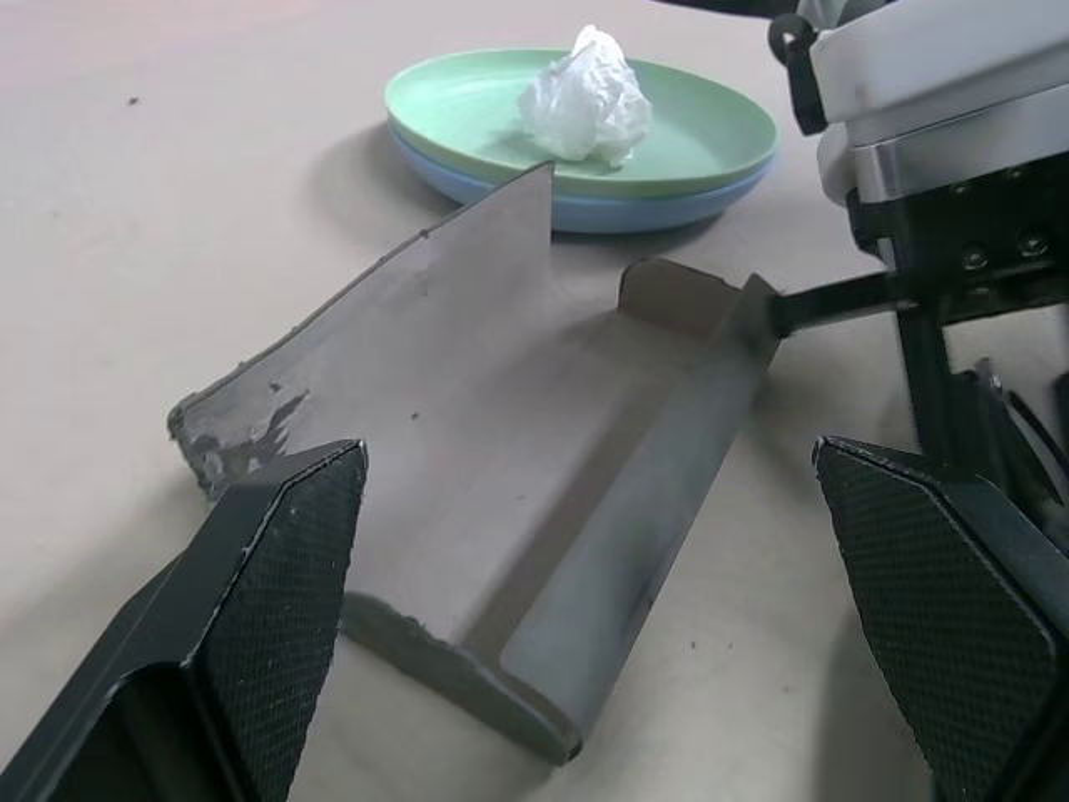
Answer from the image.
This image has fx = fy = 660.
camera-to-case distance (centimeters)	18.9
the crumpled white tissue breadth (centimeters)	5.3
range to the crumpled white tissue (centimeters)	29.5
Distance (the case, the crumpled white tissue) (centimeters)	19.0
